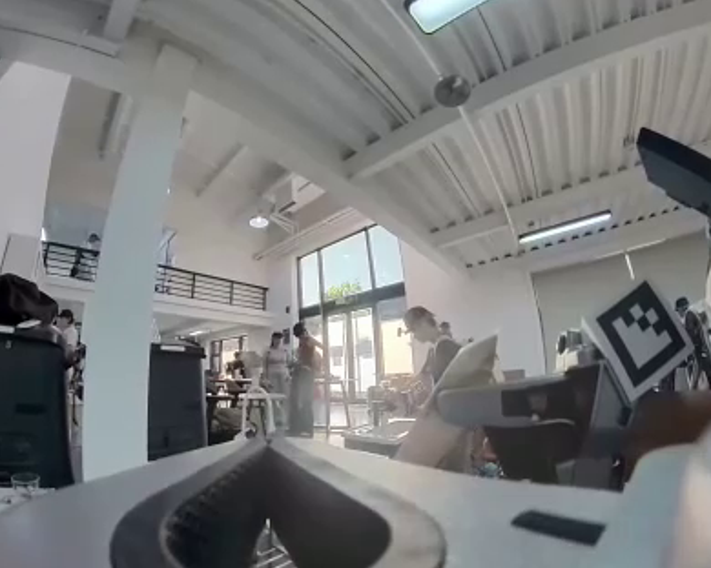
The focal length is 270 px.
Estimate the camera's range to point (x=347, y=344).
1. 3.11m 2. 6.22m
2
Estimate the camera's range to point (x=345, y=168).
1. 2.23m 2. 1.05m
1
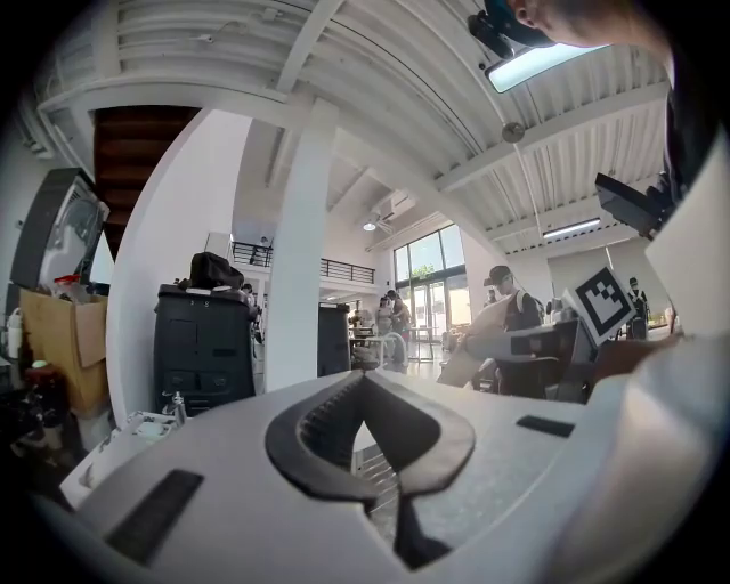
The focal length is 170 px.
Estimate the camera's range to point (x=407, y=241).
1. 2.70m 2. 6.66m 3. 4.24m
2
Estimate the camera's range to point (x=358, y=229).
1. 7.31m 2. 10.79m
1
